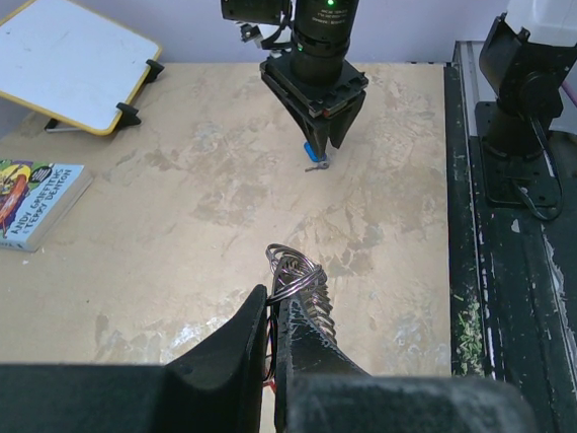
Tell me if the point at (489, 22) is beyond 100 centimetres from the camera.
nope
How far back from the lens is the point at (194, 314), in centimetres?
approx. 38.6 centimetres
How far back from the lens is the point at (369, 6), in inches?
approx. 26.6 inches
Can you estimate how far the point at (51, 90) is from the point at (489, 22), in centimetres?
approx. 69.6 centimetres
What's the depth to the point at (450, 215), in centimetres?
approx. 43.8 centimetres
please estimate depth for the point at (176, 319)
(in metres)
approx. 0.384 metres
